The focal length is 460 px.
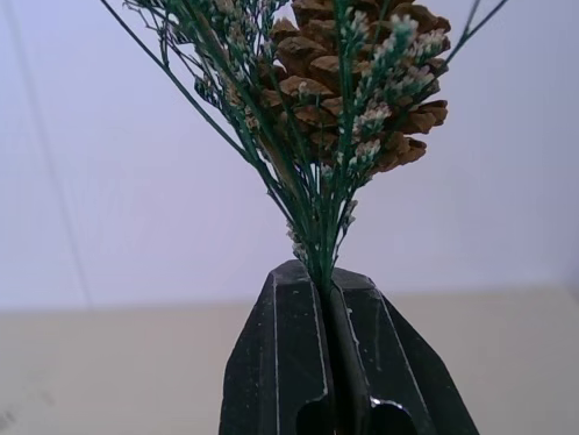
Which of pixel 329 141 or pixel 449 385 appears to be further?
pixel 329 141

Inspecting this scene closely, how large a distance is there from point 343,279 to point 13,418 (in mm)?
591

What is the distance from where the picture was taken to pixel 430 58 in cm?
9.5

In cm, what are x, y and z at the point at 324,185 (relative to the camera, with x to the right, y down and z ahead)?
(0.7, -0.6, 9.0)

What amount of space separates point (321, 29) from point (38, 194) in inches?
30.03

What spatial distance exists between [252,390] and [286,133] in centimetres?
5.1

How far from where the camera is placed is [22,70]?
2.183ft

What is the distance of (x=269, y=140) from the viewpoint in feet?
0.304

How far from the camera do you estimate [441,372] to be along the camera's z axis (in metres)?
0.065

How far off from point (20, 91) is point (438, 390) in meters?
0.776

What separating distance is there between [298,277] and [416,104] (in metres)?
0.040

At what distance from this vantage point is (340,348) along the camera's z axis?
0.223 feet

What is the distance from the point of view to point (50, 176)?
72.1cm

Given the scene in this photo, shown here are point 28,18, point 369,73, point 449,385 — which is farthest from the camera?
point 28,18

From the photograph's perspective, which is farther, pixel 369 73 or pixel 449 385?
pixel 369 73

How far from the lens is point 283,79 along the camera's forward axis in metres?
0.094

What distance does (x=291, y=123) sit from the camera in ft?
0.294

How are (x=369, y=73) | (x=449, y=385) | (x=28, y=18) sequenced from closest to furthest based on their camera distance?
(x=449, y=385)
(x=369, y=73)
(x=28, y=18)

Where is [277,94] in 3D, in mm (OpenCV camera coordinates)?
(-2, -24, 92)

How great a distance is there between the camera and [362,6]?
9.1cm

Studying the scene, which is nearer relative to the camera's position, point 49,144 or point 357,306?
point 357,306

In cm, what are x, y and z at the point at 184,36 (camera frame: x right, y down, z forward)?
(-2.3, -4.0, 10.2)

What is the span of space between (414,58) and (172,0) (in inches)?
1.83
